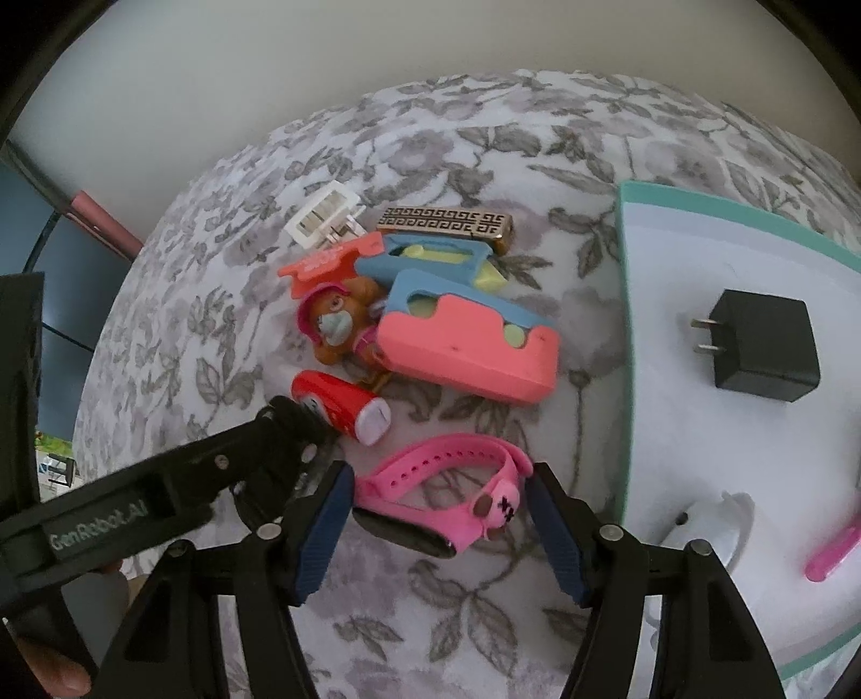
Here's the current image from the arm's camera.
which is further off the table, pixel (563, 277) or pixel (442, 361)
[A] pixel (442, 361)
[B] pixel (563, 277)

A

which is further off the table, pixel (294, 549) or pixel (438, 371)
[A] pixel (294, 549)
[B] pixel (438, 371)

A

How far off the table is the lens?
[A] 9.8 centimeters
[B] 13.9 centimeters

B

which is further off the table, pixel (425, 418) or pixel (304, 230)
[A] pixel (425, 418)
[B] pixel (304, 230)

B

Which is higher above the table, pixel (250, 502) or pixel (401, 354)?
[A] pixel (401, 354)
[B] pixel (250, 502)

A

